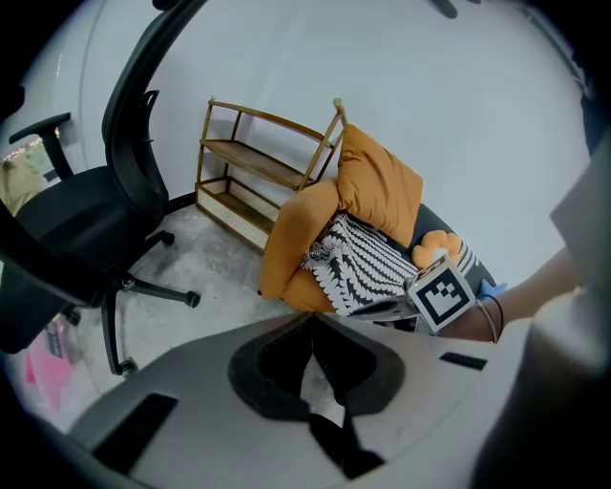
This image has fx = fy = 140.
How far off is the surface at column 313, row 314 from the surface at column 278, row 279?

0.32 metres

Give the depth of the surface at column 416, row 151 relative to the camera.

0.51 metres

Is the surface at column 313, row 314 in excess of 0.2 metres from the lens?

no

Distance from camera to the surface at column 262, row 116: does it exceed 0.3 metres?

yes

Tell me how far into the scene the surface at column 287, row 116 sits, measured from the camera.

0.60 metres

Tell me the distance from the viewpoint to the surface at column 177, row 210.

0.76 metres

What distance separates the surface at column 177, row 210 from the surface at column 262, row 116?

0.81 metres

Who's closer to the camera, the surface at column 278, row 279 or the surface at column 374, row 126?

the surface at column 278, row 279

